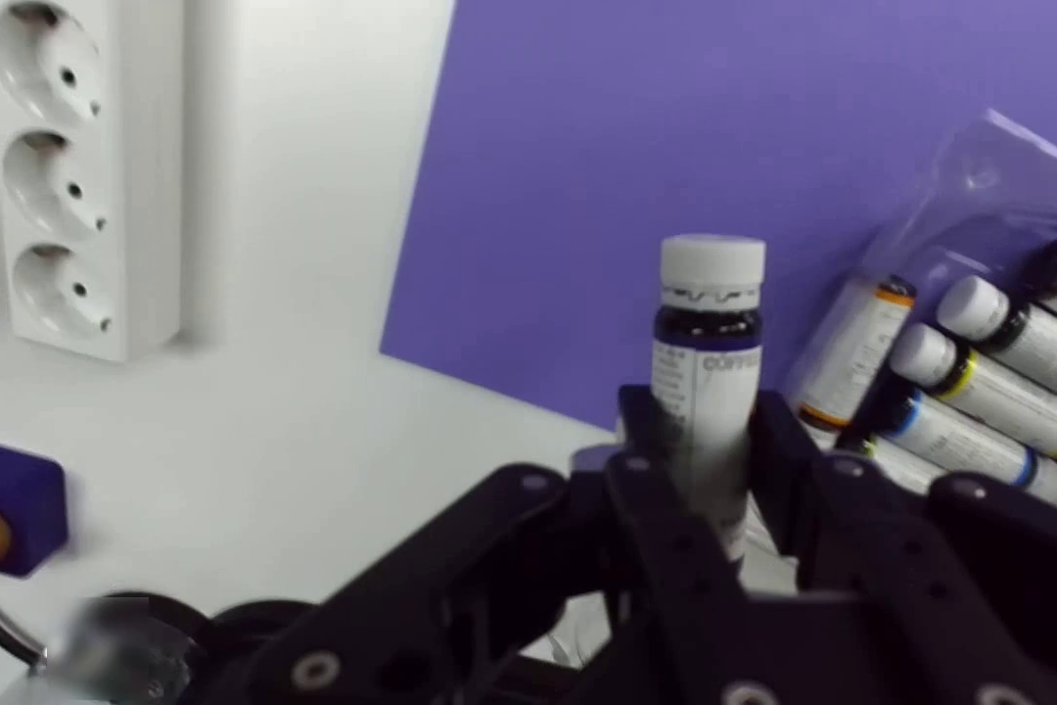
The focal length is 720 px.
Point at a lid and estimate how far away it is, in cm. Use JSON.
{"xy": [973, 311], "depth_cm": 26.6}
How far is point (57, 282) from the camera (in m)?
0.29
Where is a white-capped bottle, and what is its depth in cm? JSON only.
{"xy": [929, 427], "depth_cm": 27.3}
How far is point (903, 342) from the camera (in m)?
0.28
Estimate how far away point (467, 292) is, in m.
0.30
